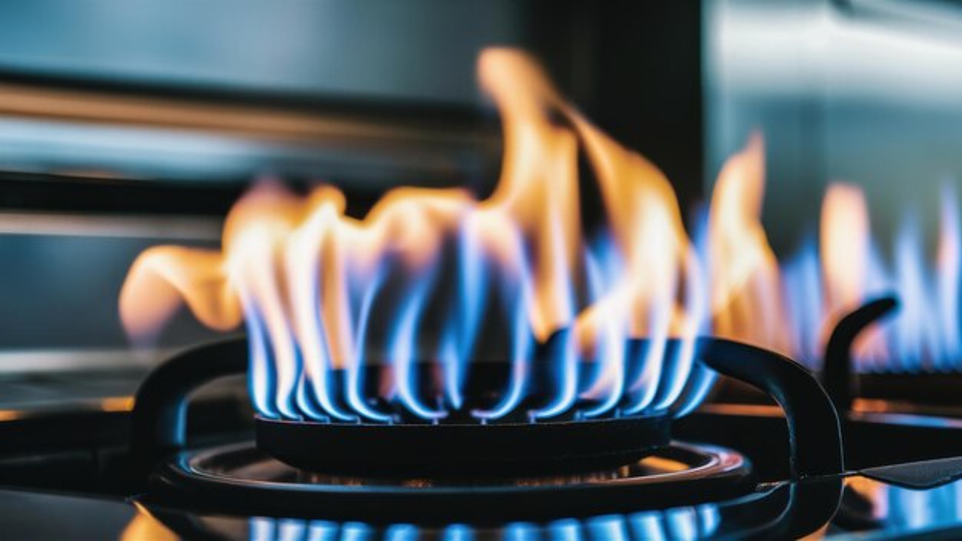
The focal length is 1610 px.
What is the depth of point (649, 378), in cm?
38.8
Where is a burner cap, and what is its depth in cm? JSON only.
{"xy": [461, 446], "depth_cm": 34.9}
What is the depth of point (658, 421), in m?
0.373
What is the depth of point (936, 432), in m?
0.460
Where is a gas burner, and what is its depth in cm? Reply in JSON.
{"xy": [463, 455], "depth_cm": 34.9}
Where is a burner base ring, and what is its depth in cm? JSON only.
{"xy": [444, 498], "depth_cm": 33.0}
